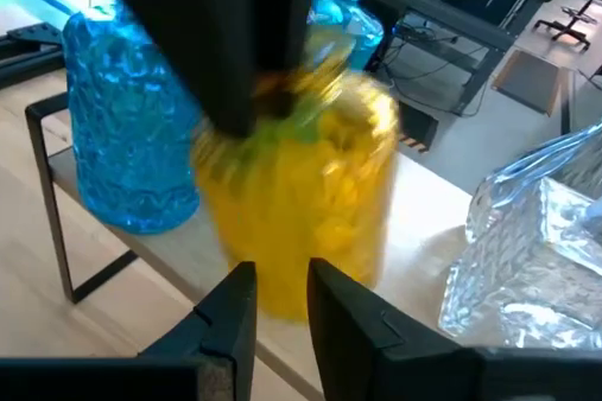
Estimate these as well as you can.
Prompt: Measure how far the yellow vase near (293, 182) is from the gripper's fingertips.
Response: 31 mm

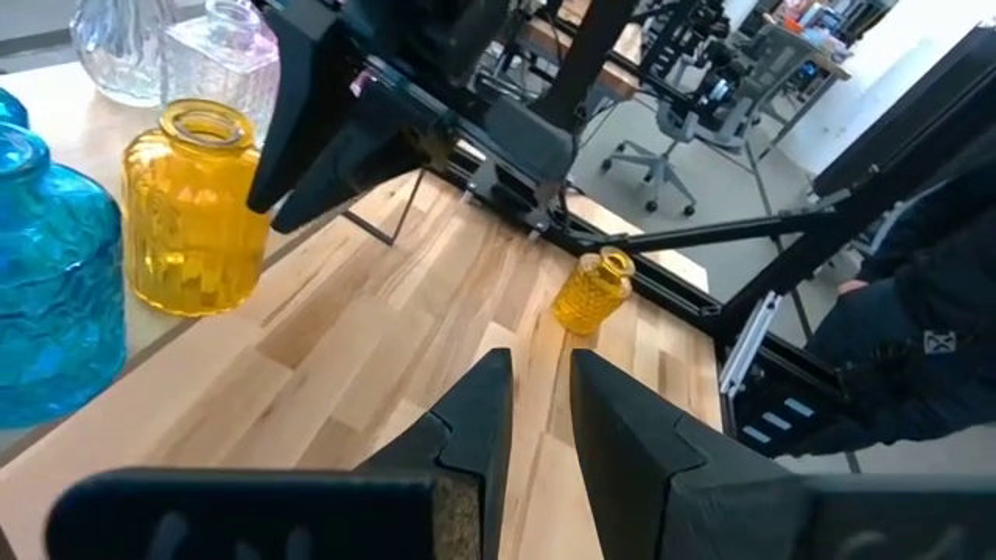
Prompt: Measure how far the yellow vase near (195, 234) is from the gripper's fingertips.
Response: 184 mm

